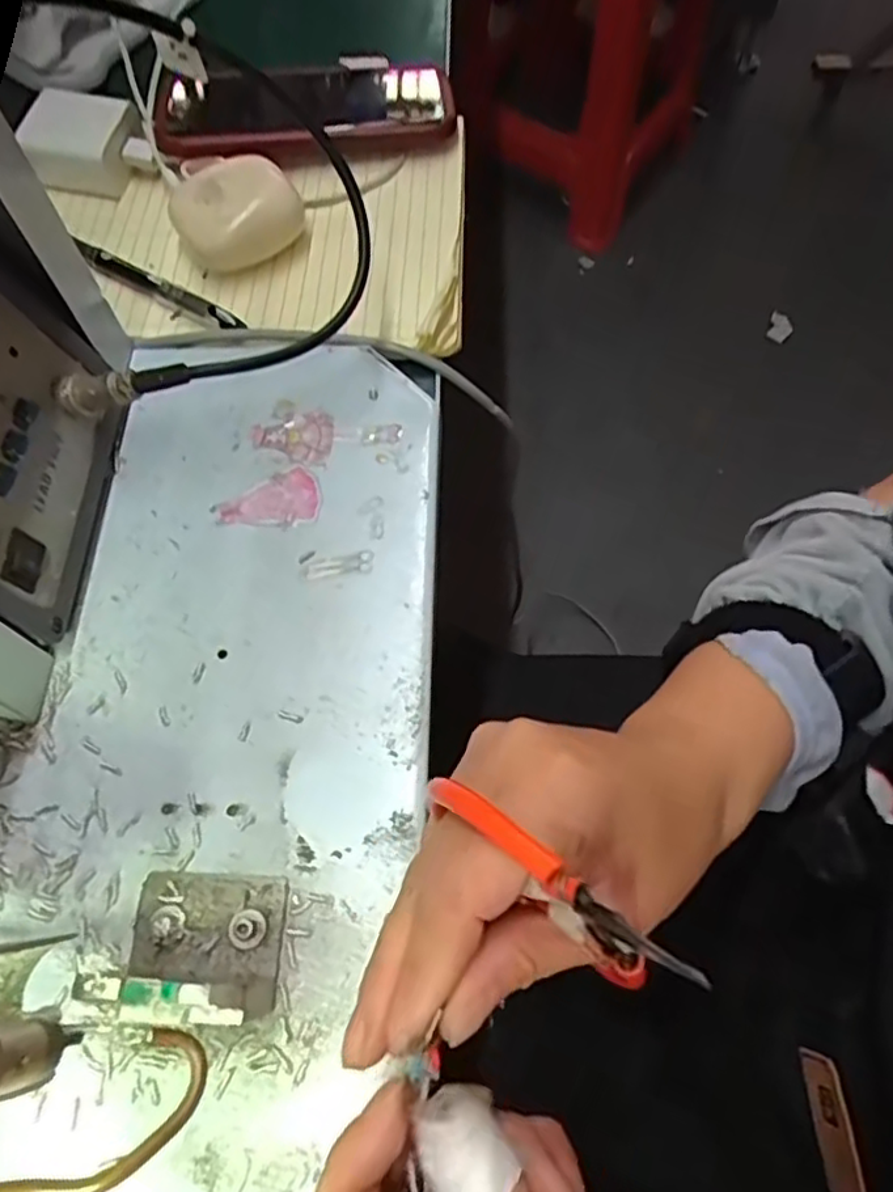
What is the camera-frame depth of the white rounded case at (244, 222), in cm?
38.1
